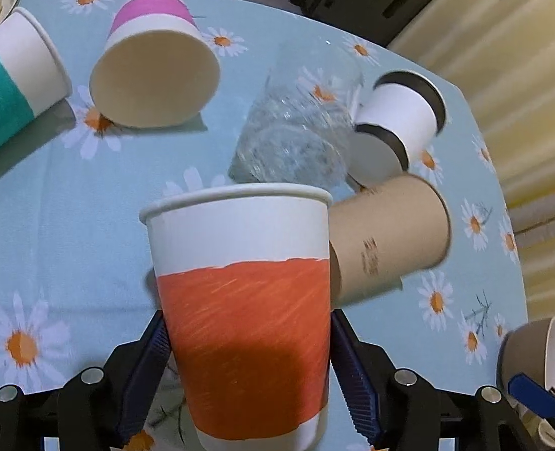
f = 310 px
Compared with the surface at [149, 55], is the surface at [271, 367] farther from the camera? No.
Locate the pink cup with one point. [154, 68]
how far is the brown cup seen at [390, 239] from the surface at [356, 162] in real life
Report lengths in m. 0.082 metres
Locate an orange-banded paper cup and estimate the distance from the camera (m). [245, 314], 0.083 metres
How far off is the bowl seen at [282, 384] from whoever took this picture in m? No bowl in view, so I can't say.
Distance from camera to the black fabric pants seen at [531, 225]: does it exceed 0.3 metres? No black fabric pants in view, so I can't say.
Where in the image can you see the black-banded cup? [396, 118]
